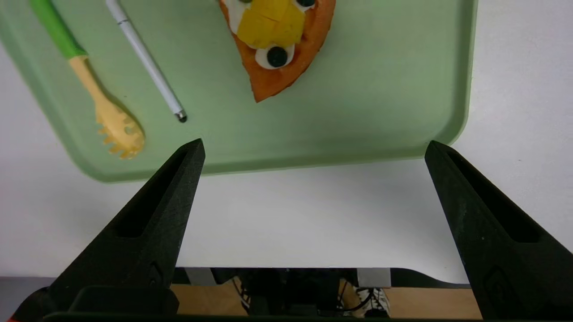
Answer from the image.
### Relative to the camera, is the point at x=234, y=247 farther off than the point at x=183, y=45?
yep

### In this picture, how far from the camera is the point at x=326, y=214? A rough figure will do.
about 12 inches

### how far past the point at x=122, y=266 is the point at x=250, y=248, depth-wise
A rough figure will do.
about 11 inches

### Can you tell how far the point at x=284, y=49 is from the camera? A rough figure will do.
about 7 inches

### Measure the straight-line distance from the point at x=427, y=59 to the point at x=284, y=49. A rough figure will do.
about 4 inches

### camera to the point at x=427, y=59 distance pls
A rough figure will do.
about 8 inches

